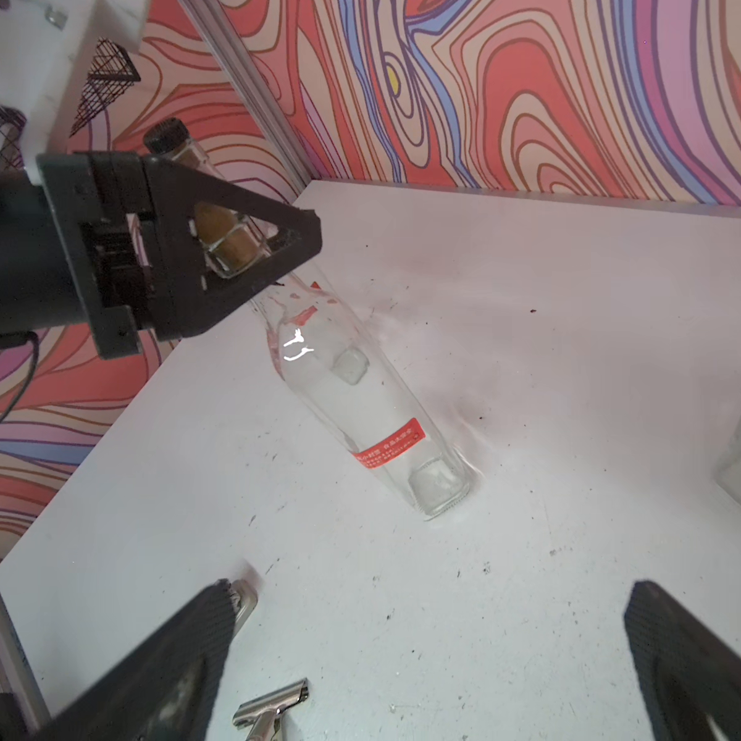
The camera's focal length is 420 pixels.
<question>left shift needed to align gripper with the red label @ (376, 456)? Yes or no?</question>
<answer>Yes.</answer>
<question>Compute the distance along the gripper's forward axis from the finger tips to the red label @ (376, 456).</question>
<answer>0.176 meters.</answer>
